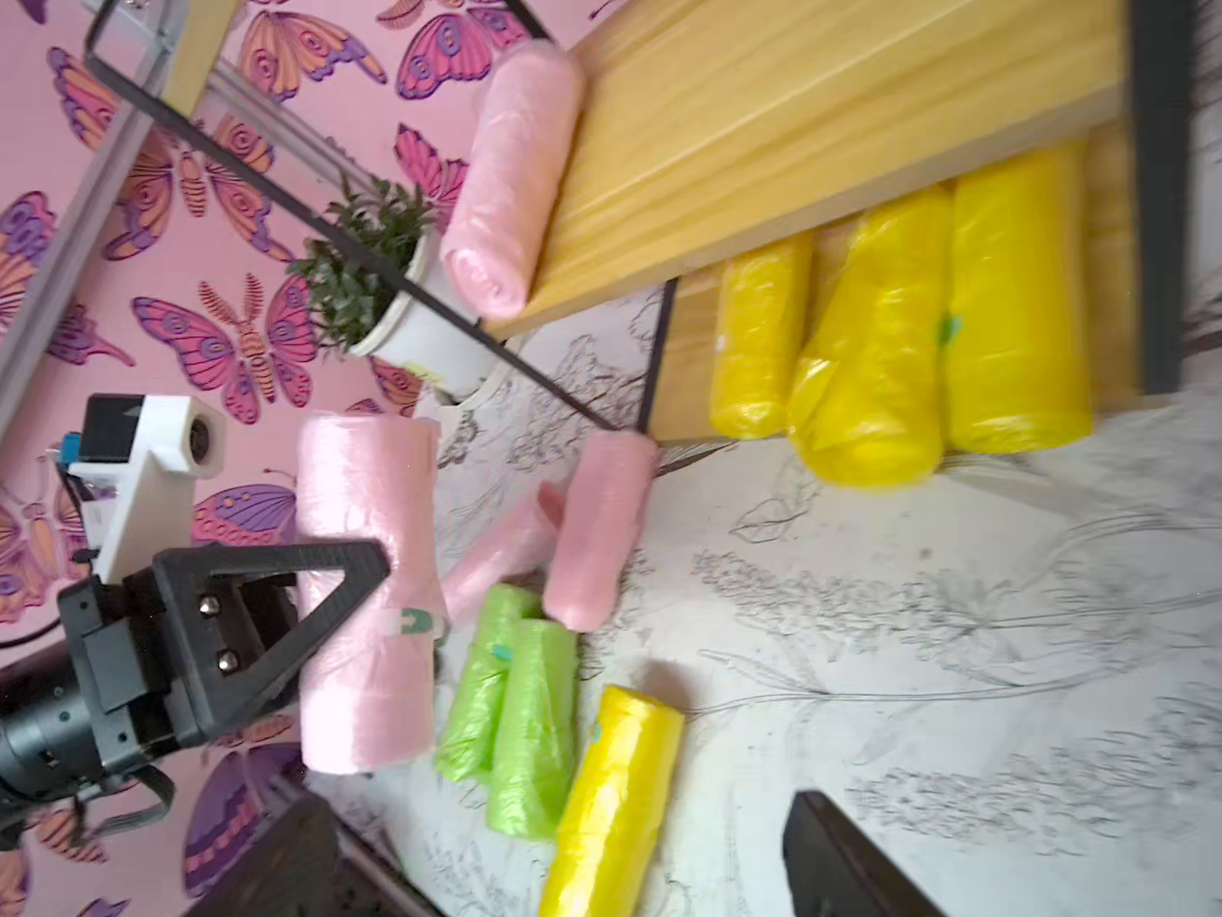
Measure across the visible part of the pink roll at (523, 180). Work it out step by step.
True span ~ 4.8 cm
Edges: (469, 165), (557, 190)
Span in pixels = sqrt((557 - 469)**2 + (190 - 165)**2) = 91 px
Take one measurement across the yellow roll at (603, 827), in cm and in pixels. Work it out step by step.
True span ~ 5.5 cm
Edges: (563, 815), (654, 842)
Span in pixels = sqrt((654 - 563)**2 + (842 - 815)**2) = 95 px
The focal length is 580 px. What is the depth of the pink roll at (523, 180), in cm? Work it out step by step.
Distance = focal length * true span / span in pixels = 580 * 4.8 / 91 = 30.6 cm
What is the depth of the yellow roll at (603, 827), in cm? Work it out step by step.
Distance = focal length * true span / span in pixels = 580 * 5.5 / 95 = 33.6 cm
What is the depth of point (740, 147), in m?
0.23
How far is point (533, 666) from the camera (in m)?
0.41
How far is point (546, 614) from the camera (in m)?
0.43
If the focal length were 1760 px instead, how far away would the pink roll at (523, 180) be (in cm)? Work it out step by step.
Distance = focal length * true span / span in pixels = 1760 * 4.8 / 91 = 92.8 cm
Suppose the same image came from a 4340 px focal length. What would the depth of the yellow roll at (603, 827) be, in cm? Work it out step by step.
Distance = focal length * true span / span in pixels = 4340 * 5.5 / 95 = 251.3 cm
